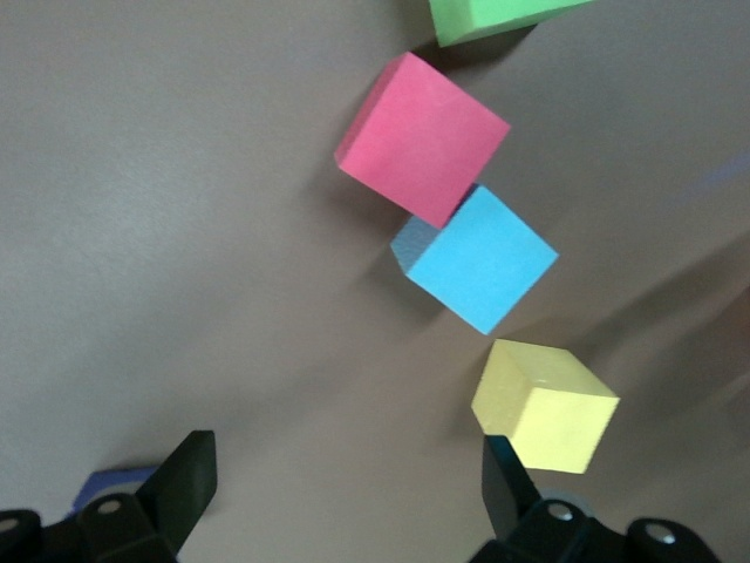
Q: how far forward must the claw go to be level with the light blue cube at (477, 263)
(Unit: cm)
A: 8.1 cm
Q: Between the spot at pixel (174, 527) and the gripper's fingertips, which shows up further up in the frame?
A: the gripper's fingertips
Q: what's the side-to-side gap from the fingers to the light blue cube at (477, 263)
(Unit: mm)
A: right: 62 mm
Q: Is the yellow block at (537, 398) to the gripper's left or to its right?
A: right
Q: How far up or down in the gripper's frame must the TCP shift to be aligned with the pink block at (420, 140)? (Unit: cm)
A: up: 12.6 cm
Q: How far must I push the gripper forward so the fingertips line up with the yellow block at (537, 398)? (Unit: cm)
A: 10.7 cm
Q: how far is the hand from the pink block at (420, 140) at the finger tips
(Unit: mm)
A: 142 mm
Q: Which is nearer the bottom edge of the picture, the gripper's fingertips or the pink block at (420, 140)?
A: the gripper's fingertips
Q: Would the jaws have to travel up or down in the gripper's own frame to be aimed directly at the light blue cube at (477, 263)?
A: up
